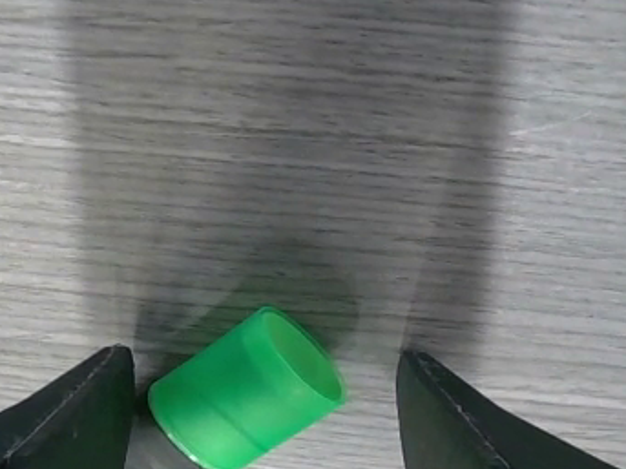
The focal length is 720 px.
Find the distance between pixel x=451, y=97 and the green highlighter at x=241, y=391. Measure in m. No need to be exact. Answer: 0.07m
Give an estimate of the distance between pixel x=619, y=70 and pixel x=260, y=446. Measure in m. No need to be exact. Answer: 0.09m
what depth is the green highlighter at x=241, y=391 at
Measure in m. No need to be exact. Answer: 0.14m
How far away from the viewer does pixel x=619, y=70 sit? Measure in m. No need to be exact. Answer: 0.12m
What's the camera's distance to pixel x=260, y=446? Measure in m. No need to be exact. Answer: 0.14m
Tell me how far into the scene pixel x=601, y=238 sits, measured from the camera. Measure in m. No need to be exact. Answer: 0.14m
